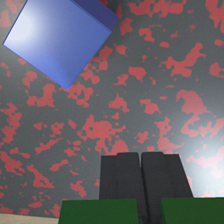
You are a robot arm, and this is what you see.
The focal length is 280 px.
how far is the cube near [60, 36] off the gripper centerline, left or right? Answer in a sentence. The lateral shift required before the jaws line up with the cube near [60, 36] is 0.033m to the left.
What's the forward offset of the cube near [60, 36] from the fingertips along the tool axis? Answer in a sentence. Only counting the approach direction, the cube near [60, 36] is forward of the fingertip plane by 0.025m.
